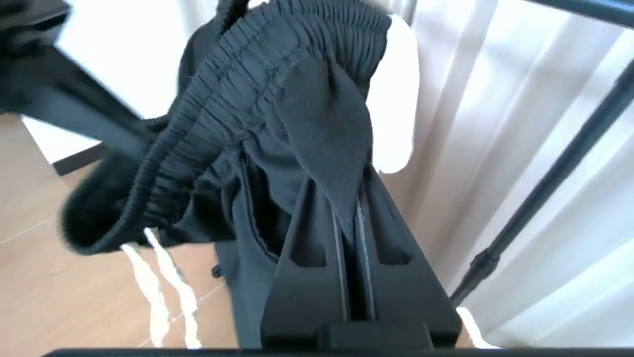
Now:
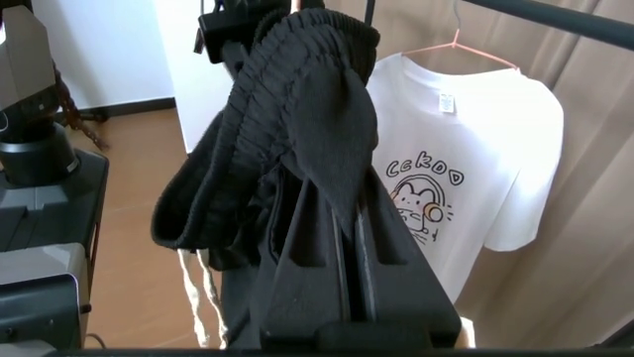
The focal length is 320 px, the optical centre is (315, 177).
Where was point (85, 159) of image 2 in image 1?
out of view
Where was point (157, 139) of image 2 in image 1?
[0, 152]
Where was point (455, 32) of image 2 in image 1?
out of view
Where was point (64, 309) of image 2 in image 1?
out of view
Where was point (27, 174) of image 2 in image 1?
out of view
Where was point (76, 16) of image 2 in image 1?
out of view
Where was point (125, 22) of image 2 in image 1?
out of view
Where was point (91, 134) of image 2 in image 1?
out of view
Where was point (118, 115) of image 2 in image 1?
out of view
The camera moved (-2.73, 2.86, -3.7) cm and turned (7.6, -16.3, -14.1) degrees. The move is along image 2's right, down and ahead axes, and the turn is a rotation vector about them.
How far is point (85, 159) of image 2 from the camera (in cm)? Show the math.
In image 1: out of view, so can't triangulate
Estimated depth ≈ 53.1 cm
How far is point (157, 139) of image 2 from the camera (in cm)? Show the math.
In image 1: (0, 152)
Lens distortion: too large to triangulate
Estimated depth ≈ 216.1 cm
